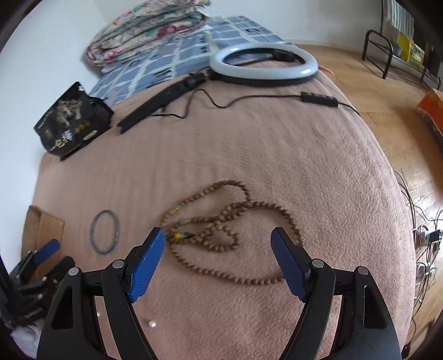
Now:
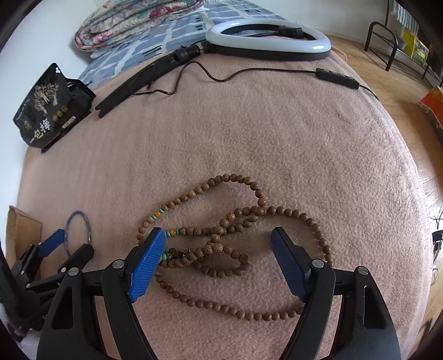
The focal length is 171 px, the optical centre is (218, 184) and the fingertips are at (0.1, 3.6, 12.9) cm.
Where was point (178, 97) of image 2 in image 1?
[189, 120]
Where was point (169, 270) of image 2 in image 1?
[184, 247]
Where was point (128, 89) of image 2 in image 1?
[146, 110]
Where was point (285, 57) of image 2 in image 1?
[276, 84]
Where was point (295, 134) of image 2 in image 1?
[277, 150]
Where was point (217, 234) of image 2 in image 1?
[218, 220]
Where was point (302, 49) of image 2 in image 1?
[290, 76]
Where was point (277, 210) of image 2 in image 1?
[260, 204]
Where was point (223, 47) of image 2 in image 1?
[224, 76]
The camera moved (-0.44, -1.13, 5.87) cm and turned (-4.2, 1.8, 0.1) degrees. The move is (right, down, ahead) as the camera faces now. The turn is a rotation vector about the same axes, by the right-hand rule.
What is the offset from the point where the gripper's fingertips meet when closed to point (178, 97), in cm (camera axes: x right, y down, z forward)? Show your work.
Same point in image 1: (189, 120)
Lens distortion: too large to triangulate
Depth by eye ≈ 19.5 cm
Right of the camera ≈ -5.1 cm
Down from the camera ≈ -11.2 cm
From the fingertips = (right, down, depth) − fingertips = (-5.1, -11.2, 19.5) − (0.1, 3.6, 12.9) = (-5.2, -14.8, 6.6) cm
Would closing now pinch that exact spot? no
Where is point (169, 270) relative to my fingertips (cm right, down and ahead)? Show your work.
Same point in image 1: (184, 247)
Lens distortion: too large to triangulate
Depth by eye ≈ 11.9 cm
Right of the camera ≈ -3.9 cm
Down from the camera ≈ 6.8 cm
From the fingertips = (right, down, depth) − fingertips = (-3.9, 6.8, 11.9) − (0.1, 3.6, 12.9) = (-4.0, 3.2, -1.0) cm
Would closing now pinch that exact spot? no
